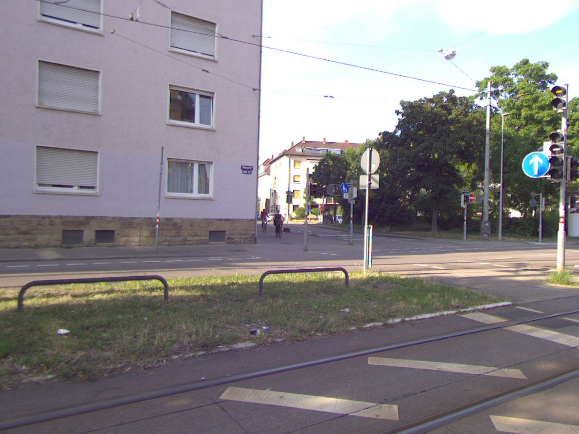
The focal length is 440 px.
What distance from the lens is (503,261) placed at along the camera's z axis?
1413 centimetres

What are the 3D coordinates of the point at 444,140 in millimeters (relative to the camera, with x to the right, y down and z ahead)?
(11752, -5571, 32679)

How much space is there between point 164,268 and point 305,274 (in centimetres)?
372

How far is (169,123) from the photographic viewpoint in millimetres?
17816

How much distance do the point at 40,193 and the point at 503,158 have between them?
30.9 metres

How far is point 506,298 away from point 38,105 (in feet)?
51.2

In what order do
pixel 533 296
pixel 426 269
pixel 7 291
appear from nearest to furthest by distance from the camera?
pixel 7 291 < pixel 533 296 < pixel 426 269

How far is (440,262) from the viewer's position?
13416 mm

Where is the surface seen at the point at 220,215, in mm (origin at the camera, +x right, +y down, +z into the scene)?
(-2984, -52, 19103)

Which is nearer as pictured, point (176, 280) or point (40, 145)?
point (176, 280)

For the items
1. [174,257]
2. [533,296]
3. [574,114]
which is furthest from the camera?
[574,114]

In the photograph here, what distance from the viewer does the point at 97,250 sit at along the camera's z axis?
14737mm

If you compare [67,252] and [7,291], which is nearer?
[7,291]

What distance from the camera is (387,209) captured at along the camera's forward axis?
41.9 m

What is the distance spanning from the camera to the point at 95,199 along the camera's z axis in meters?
16.4

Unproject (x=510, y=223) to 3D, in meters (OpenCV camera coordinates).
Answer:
(18.15, 0.55, 35.40)

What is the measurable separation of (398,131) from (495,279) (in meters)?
28.5

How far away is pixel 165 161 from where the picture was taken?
18008 millimetres

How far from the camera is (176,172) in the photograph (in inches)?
732

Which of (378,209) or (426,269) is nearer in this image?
(426,269)

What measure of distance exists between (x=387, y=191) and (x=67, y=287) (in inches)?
1501

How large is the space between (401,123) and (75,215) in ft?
85.5

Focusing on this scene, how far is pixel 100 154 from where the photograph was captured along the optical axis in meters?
16.4
